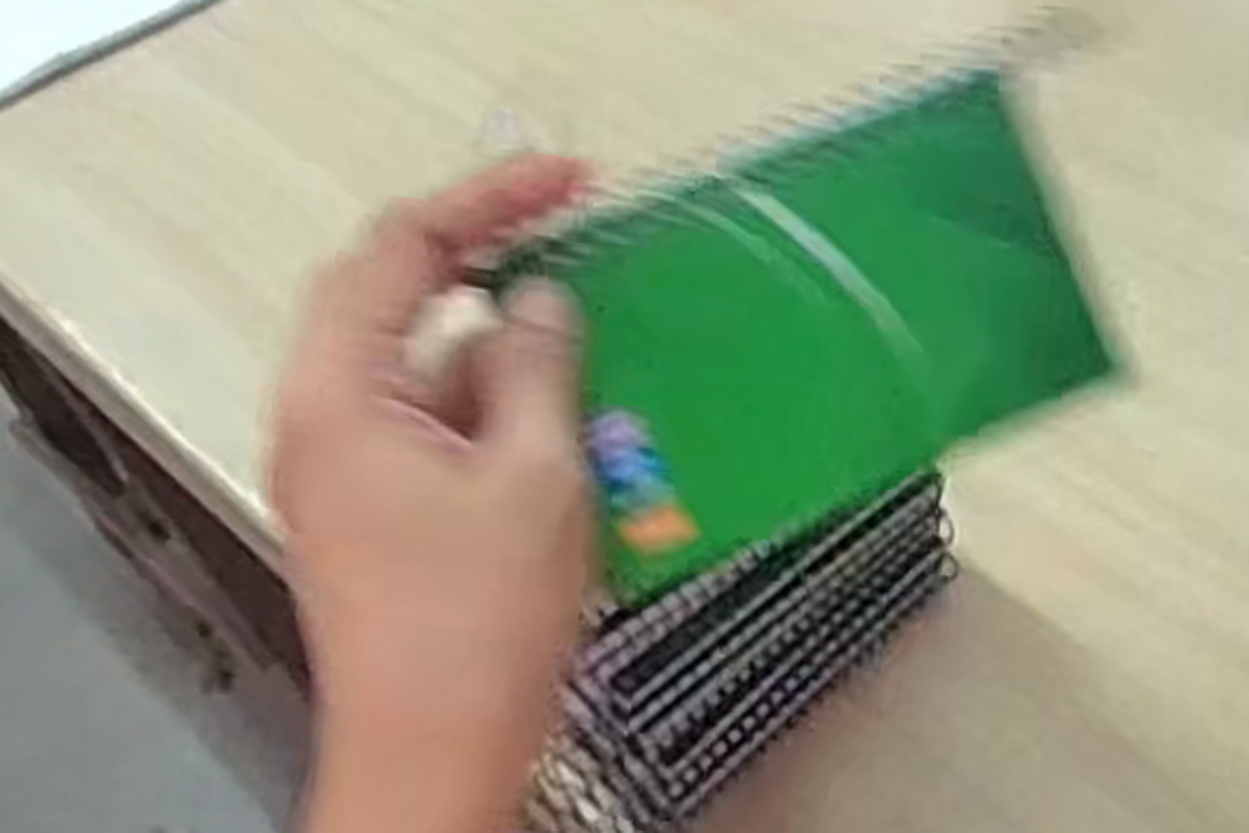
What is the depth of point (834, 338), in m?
0.339
